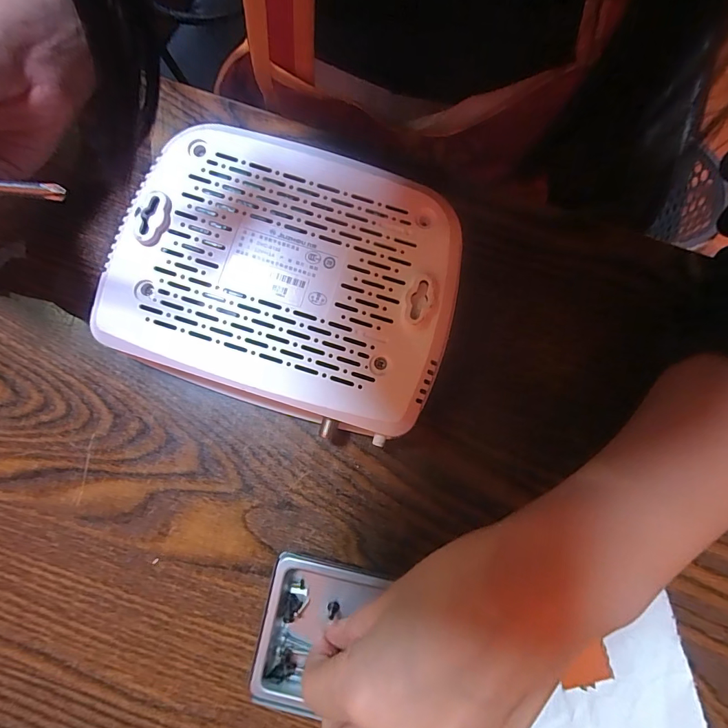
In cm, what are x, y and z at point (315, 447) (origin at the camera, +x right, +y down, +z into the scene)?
(-2.7, 4.6, 22.4)

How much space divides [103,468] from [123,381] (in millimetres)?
47

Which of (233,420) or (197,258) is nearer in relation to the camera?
(197,258)

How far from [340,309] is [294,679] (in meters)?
0.18

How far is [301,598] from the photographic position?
0.671ft

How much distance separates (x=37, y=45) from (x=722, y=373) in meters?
0.34

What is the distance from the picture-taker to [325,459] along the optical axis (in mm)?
223

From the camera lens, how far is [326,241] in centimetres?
20.5

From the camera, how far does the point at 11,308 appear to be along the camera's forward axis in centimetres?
23.5

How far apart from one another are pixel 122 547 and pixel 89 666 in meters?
0.06

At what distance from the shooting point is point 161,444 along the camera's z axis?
8.81 inches

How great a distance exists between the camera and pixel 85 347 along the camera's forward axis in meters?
0.23

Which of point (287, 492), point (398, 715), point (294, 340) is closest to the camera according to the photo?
point (398, 715)

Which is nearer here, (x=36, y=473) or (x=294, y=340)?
(x=294, y=340)

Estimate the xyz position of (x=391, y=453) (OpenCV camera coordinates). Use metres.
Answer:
(0.015, 0.049, 0.224)

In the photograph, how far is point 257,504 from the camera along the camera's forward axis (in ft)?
0.72

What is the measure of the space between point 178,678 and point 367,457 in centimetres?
14.2

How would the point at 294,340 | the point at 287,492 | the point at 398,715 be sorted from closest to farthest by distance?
1. the point at 398,715
2. the point at 294,340
3. the point at 287,492

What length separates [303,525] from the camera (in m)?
0.22

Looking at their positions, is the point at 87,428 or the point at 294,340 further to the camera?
the point at 87,428

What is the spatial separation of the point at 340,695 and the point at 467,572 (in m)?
0.06

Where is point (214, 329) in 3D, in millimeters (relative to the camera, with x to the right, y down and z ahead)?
(-73, -17, 200)

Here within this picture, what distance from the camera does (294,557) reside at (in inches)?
7.85
